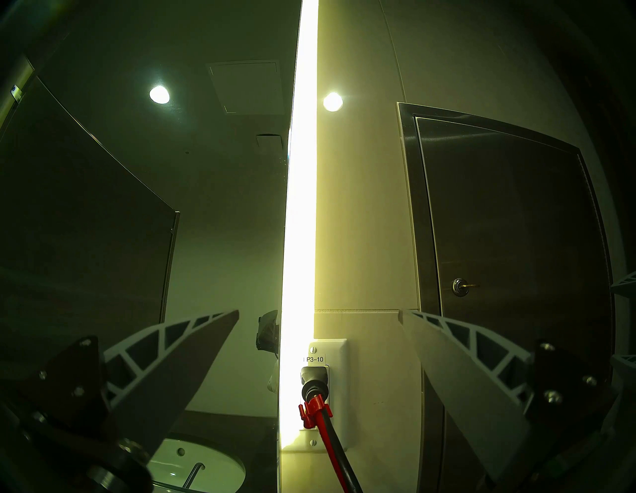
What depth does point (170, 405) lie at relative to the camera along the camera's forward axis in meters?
0.067

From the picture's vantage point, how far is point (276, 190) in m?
1.625

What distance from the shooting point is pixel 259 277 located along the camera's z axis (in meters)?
1.453

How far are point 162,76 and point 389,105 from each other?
72.74 inches

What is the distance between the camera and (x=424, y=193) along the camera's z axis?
30.8 cm

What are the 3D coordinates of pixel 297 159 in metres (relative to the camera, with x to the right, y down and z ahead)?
(-0.026, -0.116, 0.312)

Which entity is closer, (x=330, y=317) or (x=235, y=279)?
(x=330, y=317)

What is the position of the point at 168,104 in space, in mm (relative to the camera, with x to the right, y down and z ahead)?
(-1044, -1006, 1505)

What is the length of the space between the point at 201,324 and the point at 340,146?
297 mm

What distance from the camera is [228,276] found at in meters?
1.438

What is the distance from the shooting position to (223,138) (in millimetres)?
1642

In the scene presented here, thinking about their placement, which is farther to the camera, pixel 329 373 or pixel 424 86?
pixel 424 86

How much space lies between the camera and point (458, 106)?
36.1cm

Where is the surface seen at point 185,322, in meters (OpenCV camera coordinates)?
(-0.049, 0.028, 0.085)

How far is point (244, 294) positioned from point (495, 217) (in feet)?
4.386

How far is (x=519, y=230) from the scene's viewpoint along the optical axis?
30.5 centimetres

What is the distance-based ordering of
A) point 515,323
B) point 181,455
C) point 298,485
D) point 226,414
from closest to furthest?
point 298,485
point 515,323
point 181,455
point 226,414

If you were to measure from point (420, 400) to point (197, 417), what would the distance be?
144.7cm

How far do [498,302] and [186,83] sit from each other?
6.603ft

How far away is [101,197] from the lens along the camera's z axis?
0.799 metres

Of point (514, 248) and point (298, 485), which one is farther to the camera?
point (514, 248)

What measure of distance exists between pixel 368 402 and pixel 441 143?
13.90 inches

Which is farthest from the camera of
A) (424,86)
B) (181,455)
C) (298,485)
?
(181,455)
